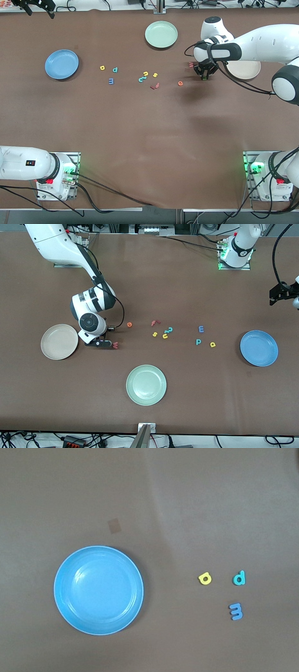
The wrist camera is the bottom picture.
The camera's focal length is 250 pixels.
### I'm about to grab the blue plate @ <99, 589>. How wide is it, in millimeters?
198

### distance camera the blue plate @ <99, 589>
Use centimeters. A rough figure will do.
57

